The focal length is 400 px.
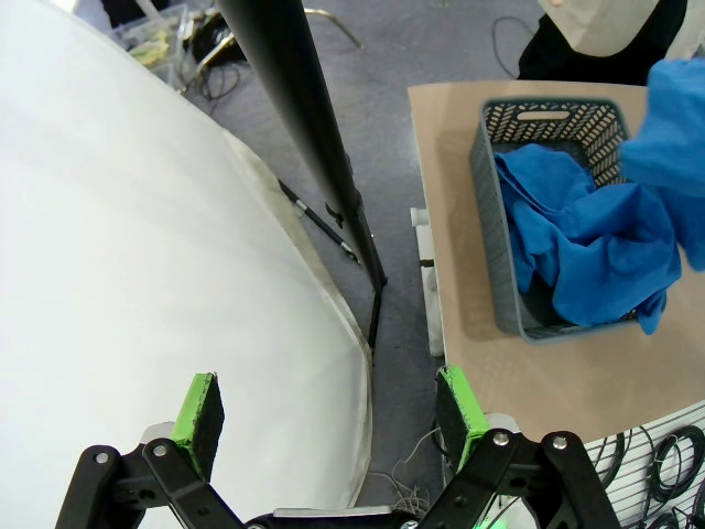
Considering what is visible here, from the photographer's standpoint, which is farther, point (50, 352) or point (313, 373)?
point (313, 373)

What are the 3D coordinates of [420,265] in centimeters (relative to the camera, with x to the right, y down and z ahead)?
(25.1, -0.5, 144.5)

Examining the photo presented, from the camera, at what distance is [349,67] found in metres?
1.564

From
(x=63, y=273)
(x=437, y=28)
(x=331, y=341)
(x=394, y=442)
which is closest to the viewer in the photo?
(x=63, y=273)

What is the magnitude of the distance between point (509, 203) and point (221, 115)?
1482mm

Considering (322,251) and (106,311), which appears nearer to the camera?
(106,311)

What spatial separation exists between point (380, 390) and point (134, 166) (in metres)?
1.140

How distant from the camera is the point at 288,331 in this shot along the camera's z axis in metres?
0.728

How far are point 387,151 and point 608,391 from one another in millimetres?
1211

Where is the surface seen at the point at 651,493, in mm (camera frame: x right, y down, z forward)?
(645, 487, 577)

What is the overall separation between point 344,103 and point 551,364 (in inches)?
52.90

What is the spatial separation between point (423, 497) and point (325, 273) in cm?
93.3

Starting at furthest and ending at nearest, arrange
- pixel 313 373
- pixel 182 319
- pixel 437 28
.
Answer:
1. pixel 437 28
2. pixel 313 373
3. pixel 182 319

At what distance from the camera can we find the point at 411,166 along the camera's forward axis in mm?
1487

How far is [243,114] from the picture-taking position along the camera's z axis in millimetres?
1586

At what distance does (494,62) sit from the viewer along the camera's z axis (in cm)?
151.4

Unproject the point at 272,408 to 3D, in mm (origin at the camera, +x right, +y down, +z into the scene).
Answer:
(-111, 201, 536)

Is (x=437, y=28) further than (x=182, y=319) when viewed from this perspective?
Yes

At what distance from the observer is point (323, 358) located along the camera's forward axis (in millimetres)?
839

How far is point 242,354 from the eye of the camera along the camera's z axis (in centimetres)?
51.1

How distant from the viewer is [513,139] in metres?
0.554

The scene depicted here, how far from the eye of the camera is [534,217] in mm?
428

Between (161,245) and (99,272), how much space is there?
0.152 metres
